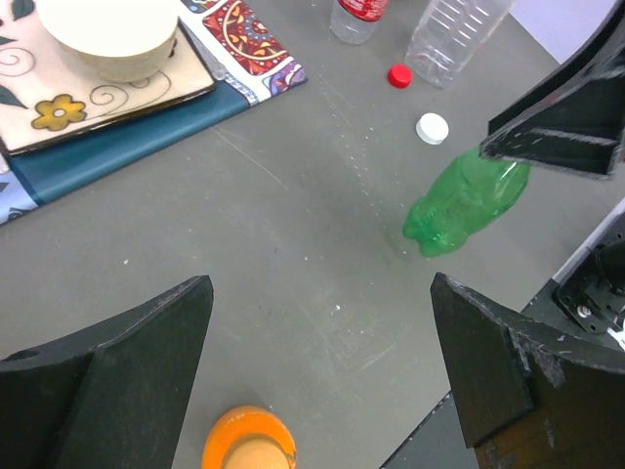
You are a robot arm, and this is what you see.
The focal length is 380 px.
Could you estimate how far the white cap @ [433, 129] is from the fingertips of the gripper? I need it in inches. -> 15.6 inches.
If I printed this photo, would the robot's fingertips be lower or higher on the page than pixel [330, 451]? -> Higher.
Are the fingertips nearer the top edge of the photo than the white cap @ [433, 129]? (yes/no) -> No.
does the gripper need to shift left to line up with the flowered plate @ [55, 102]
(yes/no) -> Yes.
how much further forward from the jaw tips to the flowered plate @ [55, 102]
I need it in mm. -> 256 millimetres.
